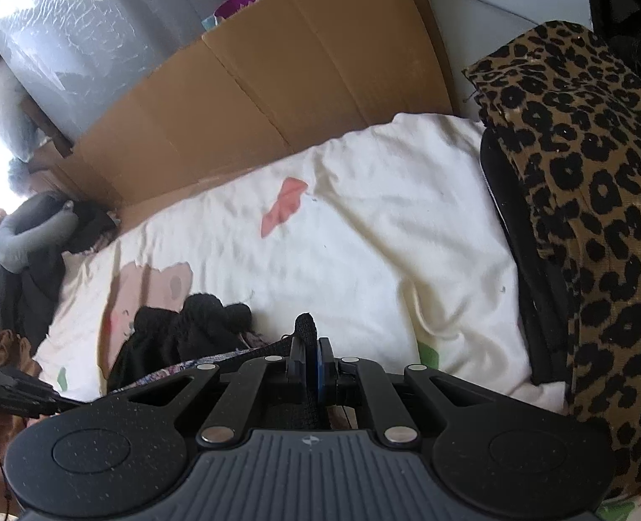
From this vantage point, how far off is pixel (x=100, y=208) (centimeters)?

70.6 centimeters

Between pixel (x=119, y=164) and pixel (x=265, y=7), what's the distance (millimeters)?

487 millimeters

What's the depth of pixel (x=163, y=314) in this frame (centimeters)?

26.8 centimeters

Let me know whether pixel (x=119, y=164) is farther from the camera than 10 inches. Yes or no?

yes

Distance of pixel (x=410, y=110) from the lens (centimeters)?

32.3 centimeters

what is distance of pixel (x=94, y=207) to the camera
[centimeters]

65.6 centimeters

